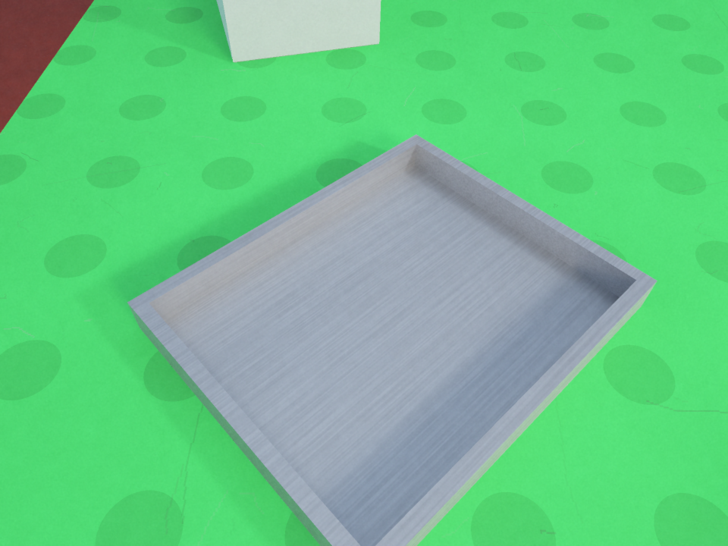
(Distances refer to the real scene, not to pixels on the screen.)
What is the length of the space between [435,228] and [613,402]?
92 millimetres

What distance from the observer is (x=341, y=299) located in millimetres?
205

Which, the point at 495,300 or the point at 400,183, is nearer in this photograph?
the point at 495,300

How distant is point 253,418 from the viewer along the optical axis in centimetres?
17.4

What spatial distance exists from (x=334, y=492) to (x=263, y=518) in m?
0.021

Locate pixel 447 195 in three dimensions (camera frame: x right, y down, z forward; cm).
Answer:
(3.6, -3.3, 24.3)

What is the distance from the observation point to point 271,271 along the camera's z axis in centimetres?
21.3

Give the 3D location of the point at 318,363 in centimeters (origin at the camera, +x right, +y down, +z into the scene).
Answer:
(-1.5, 3.0, 18.7)

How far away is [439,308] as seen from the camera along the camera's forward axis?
0.665 feet

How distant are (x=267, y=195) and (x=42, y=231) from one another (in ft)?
0.299

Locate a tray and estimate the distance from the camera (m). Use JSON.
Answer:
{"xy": [389, 338], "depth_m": 0.194}

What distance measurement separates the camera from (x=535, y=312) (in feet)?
0.663

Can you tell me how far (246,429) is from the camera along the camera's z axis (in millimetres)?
159

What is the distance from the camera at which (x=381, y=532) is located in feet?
0.501

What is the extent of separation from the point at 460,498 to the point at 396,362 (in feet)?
0.152

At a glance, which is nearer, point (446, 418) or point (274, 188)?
point (446, 418)

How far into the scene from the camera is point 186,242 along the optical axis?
8.91 inches

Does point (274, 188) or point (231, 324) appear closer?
point (231, 324)
